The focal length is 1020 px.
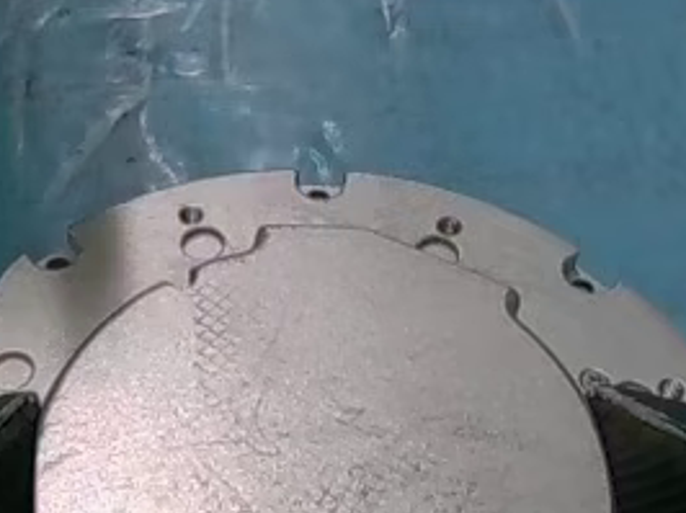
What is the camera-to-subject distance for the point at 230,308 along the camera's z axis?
0.341 feet

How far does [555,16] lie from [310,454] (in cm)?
13.7

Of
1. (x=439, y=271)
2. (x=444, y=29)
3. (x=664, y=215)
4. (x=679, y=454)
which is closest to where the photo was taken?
(x=679, y=454)

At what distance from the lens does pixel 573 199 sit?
0.176 m

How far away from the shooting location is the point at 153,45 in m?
0.199

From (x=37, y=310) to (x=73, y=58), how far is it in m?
0.100

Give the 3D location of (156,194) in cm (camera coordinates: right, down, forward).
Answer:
(-2.2, -0.7, 12.0)

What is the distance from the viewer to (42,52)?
0.642 ft

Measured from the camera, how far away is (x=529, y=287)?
0.386 ft

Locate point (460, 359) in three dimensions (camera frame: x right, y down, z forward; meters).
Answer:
(0.011, 0.010, 0.103)

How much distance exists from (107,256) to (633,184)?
0.099 metres

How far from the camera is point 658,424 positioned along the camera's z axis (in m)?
0.093

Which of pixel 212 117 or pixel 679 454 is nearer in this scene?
pixel 679 454

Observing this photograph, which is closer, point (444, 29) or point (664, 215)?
point (664, 215)

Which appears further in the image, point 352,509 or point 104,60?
point 104,60

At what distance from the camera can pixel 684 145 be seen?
184 millimetres

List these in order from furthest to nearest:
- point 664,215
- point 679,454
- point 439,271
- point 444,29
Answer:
point 444,29 > point 664,215 > point 439,271 > point 679,454

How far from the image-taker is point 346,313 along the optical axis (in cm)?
10.5

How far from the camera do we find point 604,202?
17.6 cm

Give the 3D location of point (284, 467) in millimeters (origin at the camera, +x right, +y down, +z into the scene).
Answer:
(-5, 19, 92)

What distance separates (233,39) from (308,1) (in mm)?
19

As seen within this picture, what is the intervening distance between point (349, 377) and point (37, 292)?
0.036m
